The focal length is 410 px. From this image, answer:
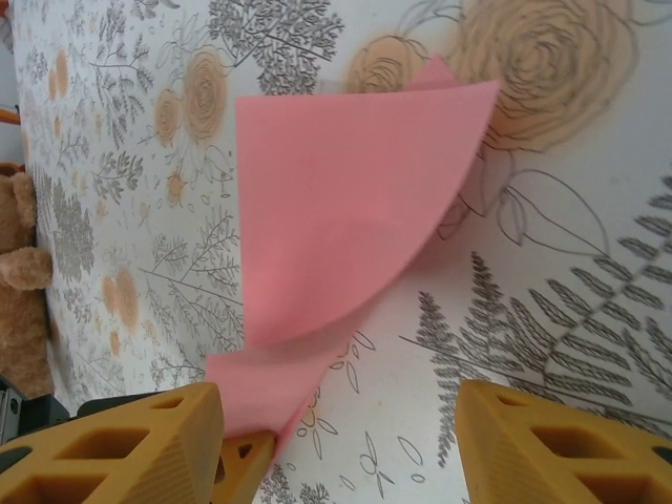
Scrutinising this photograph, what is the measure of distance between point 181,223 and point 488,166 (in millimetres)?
170

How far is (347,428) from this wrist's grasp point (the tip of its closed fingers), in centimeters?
5.6

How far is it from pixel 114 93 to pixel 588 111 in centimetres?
28.5

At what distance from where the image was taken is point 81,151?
342 mm

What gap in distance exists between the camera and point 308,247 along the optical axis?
13.9 centimetres

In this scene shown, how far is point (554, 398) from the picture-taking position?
9.3 centimetres

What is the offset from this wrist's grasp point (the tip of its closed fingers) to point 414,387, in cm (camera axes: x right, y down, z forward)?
(2.2, 0.6, 2.7)

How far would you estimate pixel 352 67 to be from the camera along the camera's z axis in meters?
0.125

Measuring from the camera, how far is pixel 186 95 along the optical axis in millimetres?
202

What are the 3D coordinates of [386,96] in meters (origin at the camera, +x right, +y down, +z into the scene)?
(0.014, -0.042, 0.112)

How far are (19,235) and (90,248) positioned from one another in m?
0.238

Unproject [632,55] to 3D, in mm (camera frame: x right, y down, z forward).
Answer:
(55, -37, 77)

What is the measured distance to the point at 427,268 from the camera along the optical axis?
113 mm

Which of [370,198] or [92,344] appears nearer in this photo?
[370,198]

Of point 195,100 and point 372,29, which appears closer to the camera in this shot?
point 372,29

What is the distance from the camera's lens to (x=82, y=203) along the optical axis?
13.99 inches

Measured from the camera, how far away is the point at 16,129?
0.574 meters

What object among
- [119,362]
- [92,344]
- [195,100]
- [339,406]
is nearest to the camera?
[339,406]

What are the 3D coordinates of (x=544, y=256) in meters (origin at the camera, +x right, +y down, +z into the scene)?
(0.046, 0.001, 0.091)

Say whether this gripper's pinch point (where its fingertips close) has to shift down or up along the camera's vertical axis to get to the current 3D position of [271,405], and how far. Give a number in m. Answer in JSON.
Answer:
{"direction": "down", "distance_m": 0.025}

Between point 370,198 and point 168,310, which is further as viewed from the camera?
point 168,310

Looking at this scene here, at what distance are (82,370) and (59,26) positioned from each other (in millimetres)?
320

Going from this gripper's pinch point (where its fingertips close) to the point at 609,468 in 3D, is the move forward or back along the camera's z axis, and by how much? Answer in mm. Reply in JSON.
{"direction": "back", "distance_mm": 34}

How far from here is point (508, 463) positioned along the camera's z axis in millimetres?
68

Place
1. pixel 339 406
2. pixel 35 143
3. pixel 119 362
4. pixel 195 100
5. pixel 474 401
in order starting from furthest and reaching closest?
pixel 35 143
pixel 119 362
pixel 195 100
pixel 339 406
pixel 474 401

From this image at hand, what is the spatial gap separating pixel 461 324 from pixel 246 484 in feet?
0.334

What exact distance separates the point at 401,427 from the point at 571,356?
5.7cm
